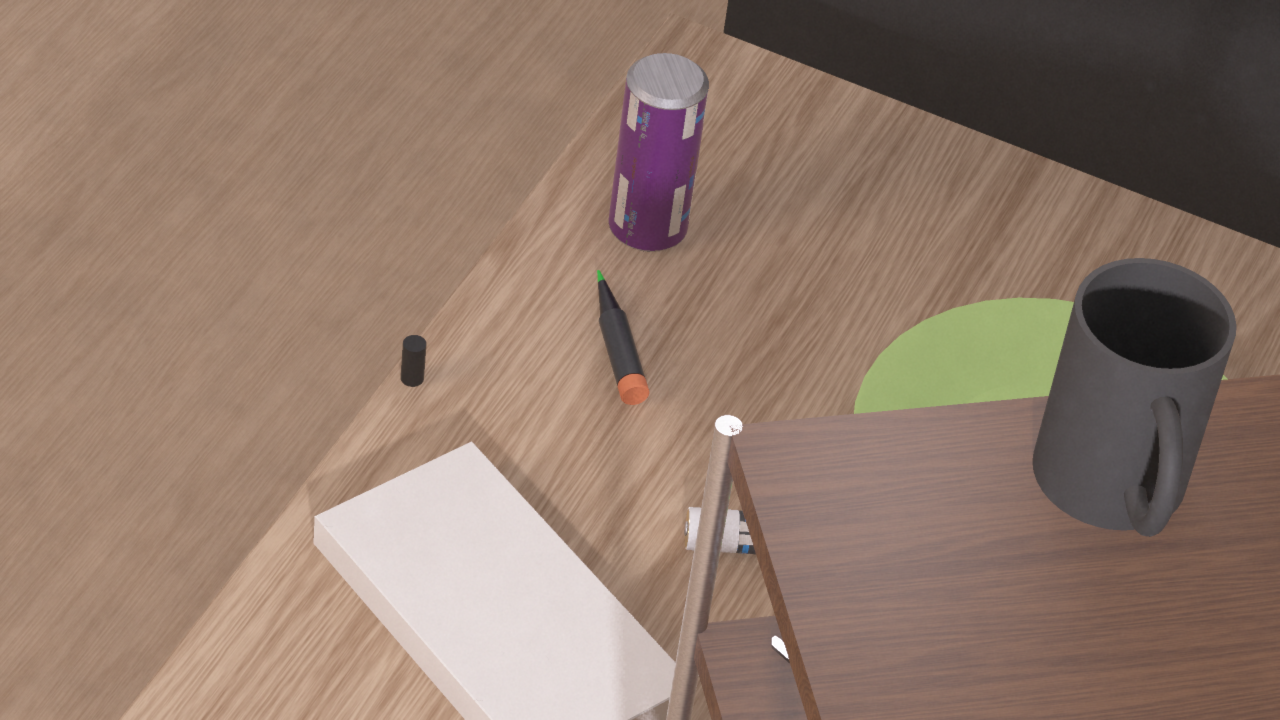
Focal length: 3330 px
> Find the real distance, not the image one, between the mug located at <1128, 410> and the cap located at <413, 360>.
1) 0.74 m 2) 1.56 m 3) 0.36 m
1
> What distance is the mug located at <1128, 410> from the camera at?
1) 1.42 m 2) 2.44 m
1
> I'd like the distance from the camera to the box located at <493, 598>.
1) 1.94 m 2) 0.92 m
1
